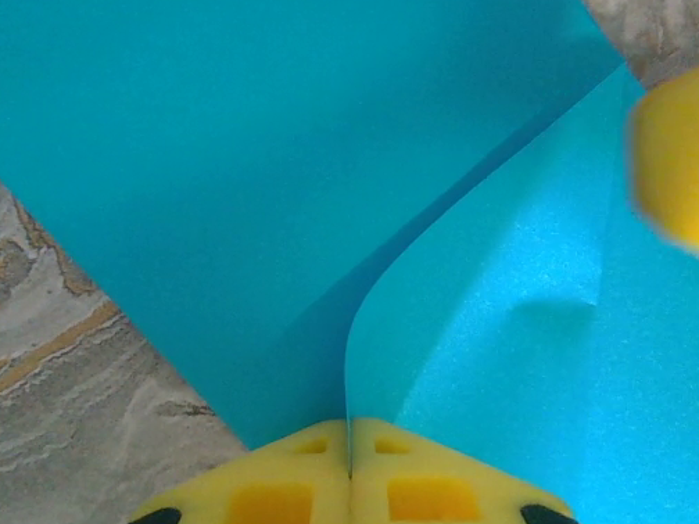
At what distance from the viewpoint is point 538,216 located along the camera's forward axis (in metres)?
0.10

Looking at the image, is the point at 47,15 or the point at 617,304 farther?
the point at 617,304

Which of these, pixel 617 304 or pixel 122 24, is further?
pixel 617 304

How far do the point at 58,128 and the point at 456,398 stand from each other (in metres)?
0.08

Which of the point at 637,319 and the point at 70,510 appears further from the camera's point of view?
the point at 637,319

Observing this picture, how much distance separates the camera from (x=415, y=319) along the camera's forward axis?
0.10m

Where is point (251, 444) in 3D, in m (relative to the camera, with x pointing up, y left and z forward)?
(-0.030, 0.016, 0.090)

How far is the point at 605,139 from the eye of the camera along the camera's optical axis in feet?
0.33

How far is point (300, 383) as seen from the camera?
91mm

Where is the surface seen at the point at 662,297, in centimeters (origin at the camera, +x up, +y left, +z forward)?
(-0.7, -6.1, 10.7)

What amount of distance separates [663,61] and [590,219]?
0.04 m

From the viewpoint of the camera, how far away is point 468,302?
9.6 cm

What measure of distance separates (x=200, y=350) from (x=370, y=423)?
0.098 ft

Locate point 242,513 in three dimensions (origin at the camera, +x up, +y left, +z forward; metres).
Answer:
(-0.033, 0.014, 0.072)

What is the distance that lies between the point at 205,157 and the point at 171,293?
22mm

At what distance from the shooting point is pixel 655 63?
106mm

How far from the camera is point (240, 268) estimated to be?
8.7 centimetres

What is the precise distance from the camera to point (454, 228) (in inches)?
3.75

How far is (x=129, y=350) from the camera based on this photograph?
0.280ft

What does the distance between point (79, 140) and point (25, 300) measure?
0.084ft
